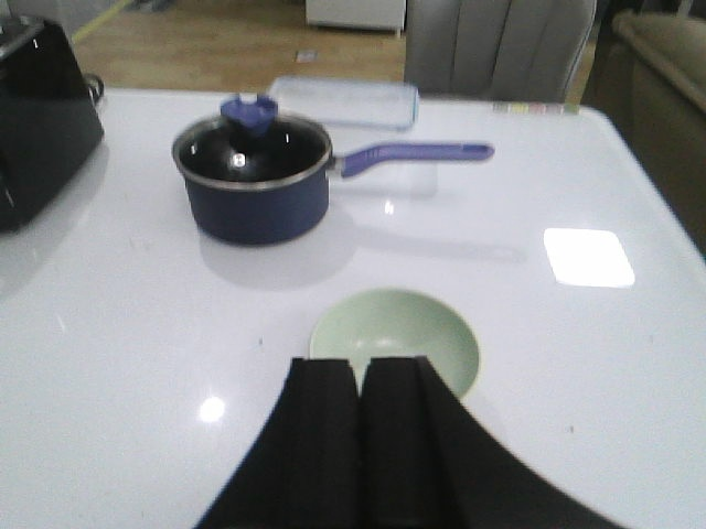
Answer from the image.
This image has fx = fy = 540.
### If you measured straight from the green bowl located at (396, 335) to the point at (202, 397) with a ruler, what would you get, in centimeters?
18

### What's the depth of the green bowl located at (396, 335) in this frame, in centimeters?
50

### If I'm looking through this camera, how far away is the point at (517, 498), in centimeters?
7

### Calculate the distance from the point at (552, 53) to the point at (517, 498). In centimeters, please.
154

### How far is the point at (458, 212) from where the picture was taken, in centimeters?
66

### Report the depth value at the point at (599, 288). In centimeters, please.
57

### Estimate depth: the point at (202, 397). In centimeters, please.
46

